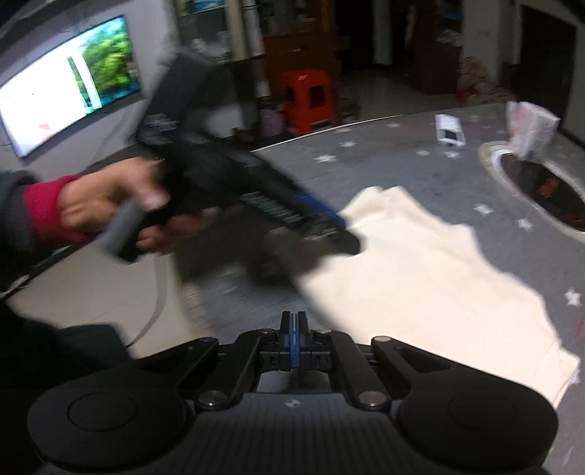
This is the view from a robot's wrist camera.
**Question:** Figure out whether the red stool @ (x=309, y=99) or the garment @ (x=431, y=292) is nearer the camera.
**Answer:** The garment.

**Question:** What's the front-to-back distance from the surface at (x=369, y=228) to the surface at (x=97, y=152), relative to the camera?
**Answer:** About 129.9 centimeters.

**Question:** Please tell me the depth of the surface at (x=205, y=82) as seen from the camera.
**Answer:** About 13.8 centimeters.

